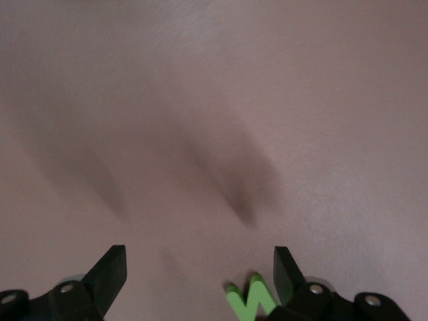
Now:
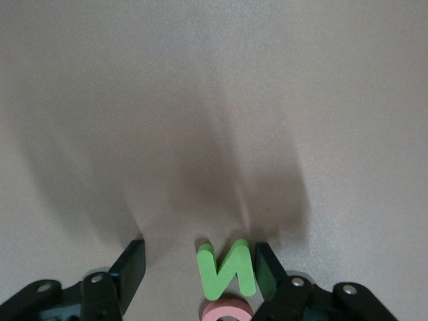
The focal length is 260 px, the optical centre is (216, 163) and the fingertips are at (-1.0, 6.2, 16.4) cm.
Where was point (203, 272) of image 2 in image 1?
[235, 307]
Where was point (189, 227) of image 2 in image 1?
[213, 269]
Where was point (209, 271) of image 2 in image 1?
[239, 306]
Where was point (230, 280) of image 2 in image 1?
[256, 308]
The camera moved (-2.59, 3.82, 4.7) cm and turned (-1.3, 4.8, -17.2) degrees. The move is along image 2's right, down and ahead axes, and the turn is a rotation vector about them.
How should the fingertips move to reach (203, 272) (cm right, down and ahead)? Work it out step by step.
Match in image 1: (235, 307)
Lens distortion: small
Corrected for the turn = (235, 307) rotated by (1.3, -4.8, 17.2) degrees = (171, 296)
Parallax in x = 171 − 203 = -32 px
Pixels from centre = 171 − 216 = -45 px
Depth = (focal length × move right − pixels from centre × move ahead) ÷ parallax = (260 × (-2.59) − (-45) × 4.7) ÷ (-32) = (-673.4 − (-211.5)) ÷ (-32) = -461.9 ÷ (-32) = 14.4 cm
Right of the camera = (x − centre x) × depth ÷ focal length = (203 − 216) × 14.4 ÷ 260 = -0.7 cm
Down from the camera = (y − centre y) × depth ÷ focal length = (272 − 163) × 14.4 ÷ 260 = 6.0 cm
Offset = (right, down, depth) − fingertips = (-0.7, 6.0, 14.4) − (-1.0, 6.2, 16.4) = (0.3, -0.2, -2.0) cm
Would closing now pinch that exact spot? yes
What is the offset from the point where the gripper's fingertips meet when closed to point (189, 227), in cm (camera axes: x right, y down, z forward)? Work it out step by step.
Match in image 1: (213, 269)
Lens distortion: small
Corrected for the turn = (213, 269) rotated by (1.3, -4.8, 17.2) degrees = (161, 254)
Parallax in x = 161 − 189 = -28 px
Pixels from centre = 161 − 216 = -55 px
Depth = (focal length × move right − pixels from centre × move ahead) ÷ parallax = (260 × (-2.59) − (-55) × 4.7) ÷ (-28) = (-673.4 − (-258.5)) ÷ (-28) = -414.9 ÷ (-28) = 14.8 cm
Right of the camera = (x − centre x) × depth ÷ focal length = (189 − 216) × 14.8 ÷ 260 = -1.5 cm
Down from the camera = (y − centre y) × depth ÷ focal length = (227 − 163) × 14.8 ÷ 260 = 3.6 cm
Offset = (right, down, depth) − fingertips = (-1.5, 3.6, 14.8) − (-1.0, 6.2, 16.4) = (-0.5, -2.6, -1.6) cm
Would closing now pinch that exact spot? no
